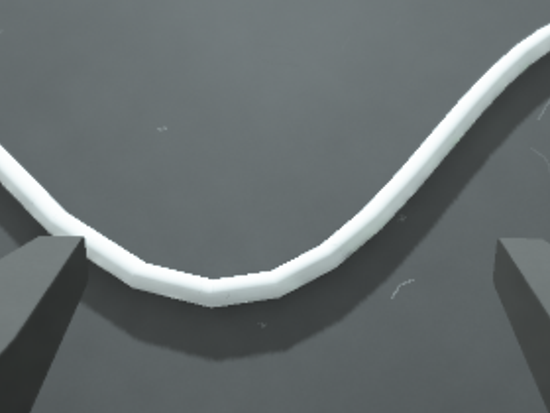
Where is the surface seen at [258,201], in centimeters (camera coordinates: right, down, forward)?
(-0.4, -0.1, 18.8)

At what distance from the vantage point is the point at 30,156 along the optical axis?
0.659ft

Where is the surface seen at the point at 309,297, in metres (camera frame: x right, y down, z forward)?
(0.007, 0.019, 0.174)

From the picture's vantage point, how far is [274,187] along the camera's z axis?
0.621 feet

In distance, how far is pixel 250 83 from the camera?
206 millimetres

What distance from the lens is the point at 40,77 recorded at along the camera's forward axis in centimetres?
21.4

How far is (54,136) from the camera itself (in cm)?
20.3

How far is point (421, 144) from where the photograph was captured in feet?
0.628

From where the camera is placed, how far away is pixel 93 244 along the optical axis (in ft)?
0.589

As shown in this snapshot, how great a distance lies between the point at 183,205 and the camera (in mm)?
189

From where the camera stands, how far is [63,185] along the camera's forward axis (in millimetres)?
195
